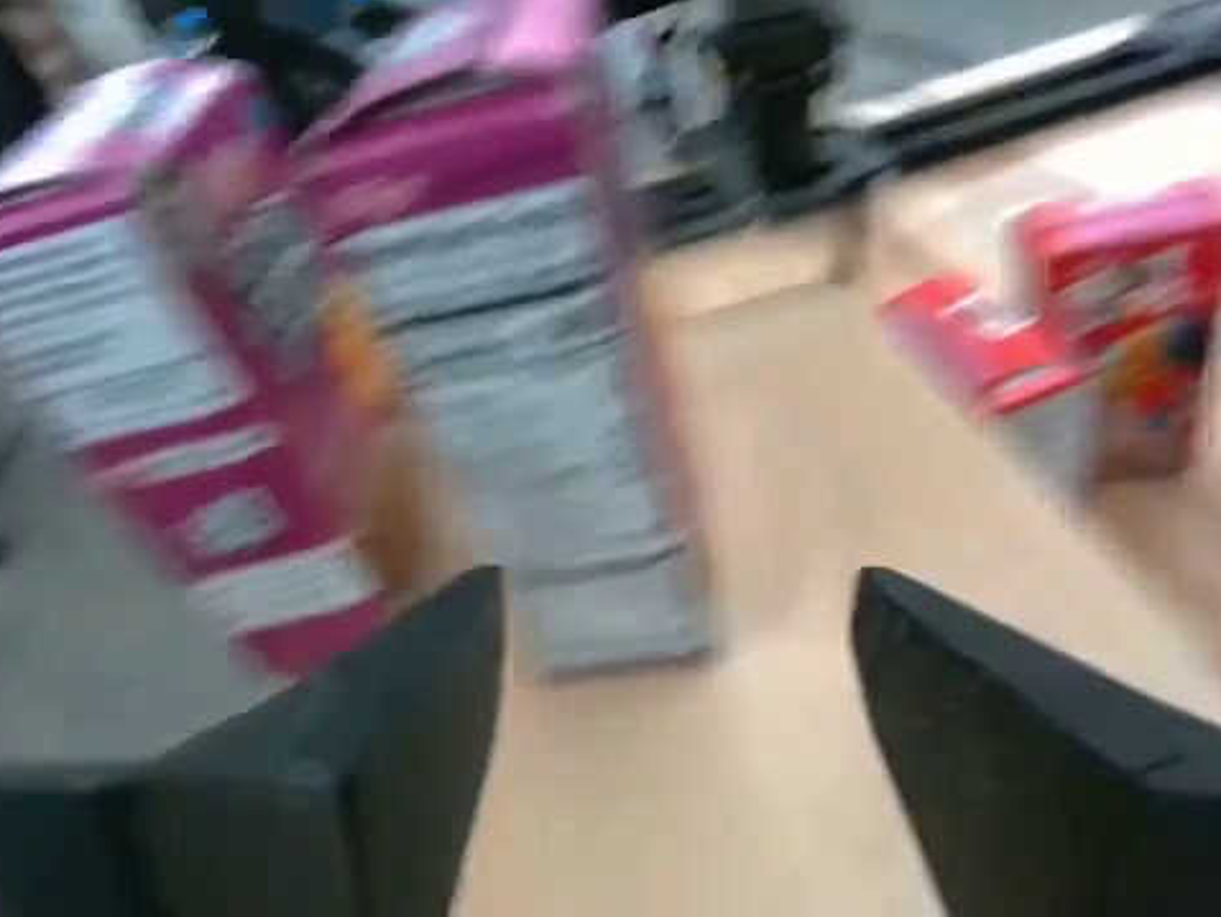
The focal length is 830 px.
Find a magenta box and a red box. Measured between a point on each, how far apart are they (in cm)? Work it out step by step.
Magenta box: at (116, 264), depth: about 13.2 cm
Red box: at (1000, 358), depth: about 26.6 cm
Gap across the image: about 20.7 cm
Depth gap = 26.6 - 13.2 = 13.4 cm
Straight-line distance = sqrt(gap across the image^2 + depth gap^2) = sqrt(20.7^2 + 13.4^2) = 24.7 cm
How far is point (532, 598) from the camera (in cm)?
16.4
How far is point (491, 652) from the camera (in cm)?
9.5
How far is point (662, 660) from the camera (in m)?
0.173
